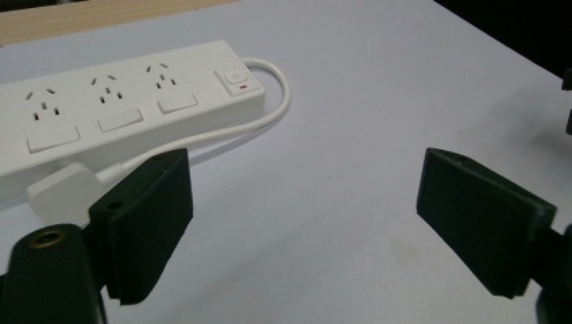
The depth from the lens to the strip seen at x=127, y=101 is 23.2 centimetres.
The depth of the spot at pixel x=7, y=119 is 20.4 centimetres.
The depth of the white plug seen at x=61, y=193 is 17.5 centimetres.
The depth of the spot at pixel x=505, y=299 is 21.4 centimetres.
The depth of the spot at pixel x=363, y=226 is 22.8 centimetres.
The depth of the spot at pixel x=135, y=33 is 32.0 centimetres.
